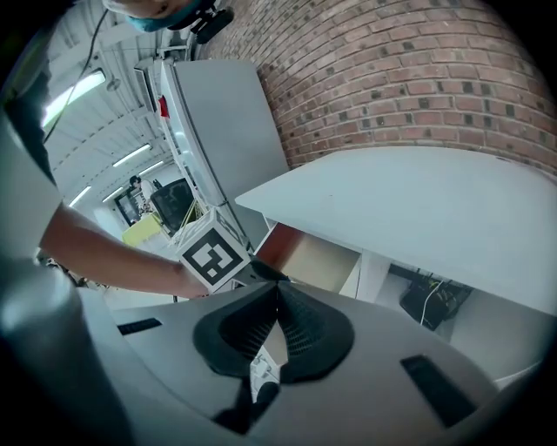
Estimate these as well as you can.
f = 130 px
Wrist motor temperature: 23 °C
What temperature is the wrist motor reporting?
The wrist motor is reporting a temperature of 23 °C.
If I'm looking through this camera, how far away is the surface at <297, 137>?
about 78.9 cm
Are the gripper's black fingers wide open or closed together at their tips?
Closed together
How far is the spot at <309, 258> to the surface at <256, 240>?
about 53.3 cm
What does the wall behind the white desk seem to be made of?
Reddish brick
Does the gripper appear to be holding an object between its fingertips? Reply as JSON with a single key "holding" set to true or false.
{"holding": false}
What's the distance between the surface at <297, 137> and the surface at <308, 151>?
about 12.5 cm
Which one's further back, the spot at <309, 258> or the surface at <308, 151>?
the surface at <308, 151>
